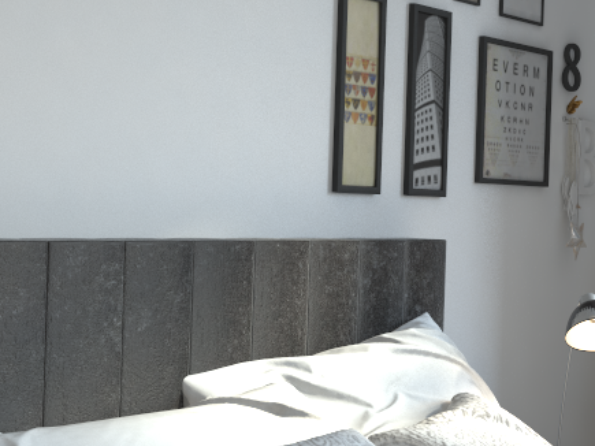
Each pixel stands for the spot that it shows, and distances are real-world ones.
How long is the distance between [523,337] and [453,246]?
1.49 ft

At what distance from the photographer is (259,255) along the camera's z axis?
2.56 metres

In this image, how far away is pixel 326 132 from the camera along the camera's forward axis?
294cm

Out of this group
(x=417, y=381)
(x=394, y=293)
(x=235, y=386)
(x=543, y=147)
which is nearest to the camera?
(x=235, y=386)

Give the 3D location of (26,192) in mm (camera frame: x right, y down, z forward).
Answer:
(-508, -59, 2343)

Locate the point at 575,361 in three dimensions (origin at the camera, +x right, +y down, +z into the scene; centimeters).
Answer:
(88, 44, 382)

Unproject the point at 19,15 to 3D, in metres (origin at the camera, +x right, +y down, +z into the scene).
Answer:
(-0.52, -0.39, 2.32)

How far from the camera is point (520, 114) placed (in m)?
3.53

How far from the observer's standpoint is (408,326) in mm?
2874

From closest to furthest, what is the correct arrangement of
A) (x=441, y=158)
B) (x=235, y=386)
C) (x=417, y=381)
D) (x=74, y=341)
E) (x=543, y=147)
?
(x=74, y=341), (x=235, y=386), (x=417, y=381), (x=441, y=158), (x=543, y=147)

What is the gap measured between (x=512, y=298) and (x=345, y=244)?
966 millimetres

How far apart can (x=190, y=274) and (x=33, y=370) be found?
1.27ft

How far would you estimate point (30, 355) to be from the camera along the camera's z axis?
2.17 metres

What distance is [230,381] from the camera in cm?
246

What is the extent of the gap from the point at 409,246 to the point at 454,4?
0.77 meters

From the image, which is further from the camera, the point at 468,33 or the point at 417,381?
the point at 468,33

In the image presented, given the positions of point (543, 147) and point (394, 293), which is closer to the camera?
point (394, 293)

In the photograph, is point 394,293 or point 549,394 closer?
point 394,293

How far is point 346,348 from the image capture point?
105 inches

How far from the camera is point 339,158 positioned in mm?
2949

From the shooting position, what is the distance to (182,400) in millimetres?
2426

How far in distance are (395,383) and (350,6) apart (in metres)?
0.95

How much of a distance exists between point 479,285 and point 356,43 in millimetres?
843
